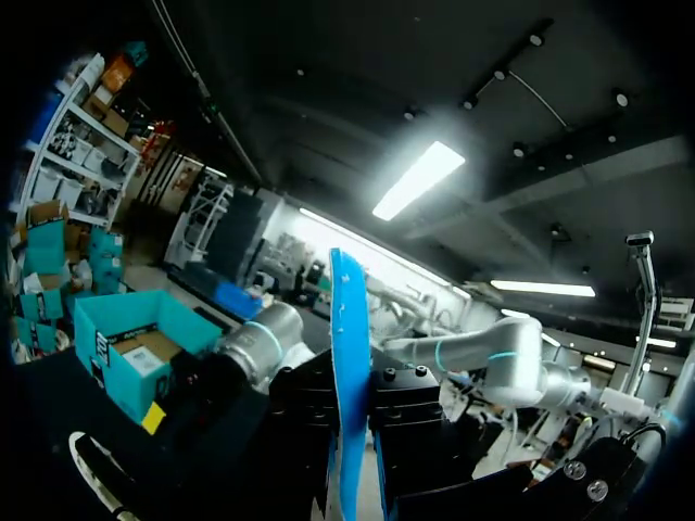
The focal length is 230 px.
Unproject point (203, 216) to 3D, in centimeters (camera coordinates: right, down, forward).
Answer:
(-279.5, -93.9, 353.2)

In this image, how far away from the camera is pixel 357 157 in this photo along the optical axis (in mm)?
3116

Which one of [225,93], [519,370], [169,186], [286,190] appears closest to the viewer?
[519,370]

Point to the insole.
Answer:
(351, 391)

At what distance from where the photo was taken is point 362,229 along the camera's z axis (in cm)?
472.5

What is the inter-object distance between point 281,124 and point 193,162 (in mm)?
2229

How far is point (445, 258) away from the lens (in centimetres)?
469.0

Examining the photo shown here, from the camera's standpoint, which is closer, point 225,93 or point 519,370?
point 519,370

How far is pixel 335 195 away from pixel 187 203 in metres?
3.090

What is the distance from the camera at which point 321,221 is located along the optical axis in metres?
4.952

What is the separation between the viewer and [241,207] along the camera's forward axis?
5.695 ft

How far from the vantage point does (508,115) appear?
4.388 feet

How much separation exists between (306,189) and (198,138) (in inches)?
106.01

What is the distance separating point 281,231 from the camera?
16.058 ft

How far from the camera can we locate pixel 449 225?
3225 millimetres

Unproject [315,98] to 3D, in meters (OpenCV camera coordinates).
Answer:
(-0.486, -2.124, 2.289)

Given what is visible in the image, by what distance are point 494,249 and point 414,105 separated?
2624 mm
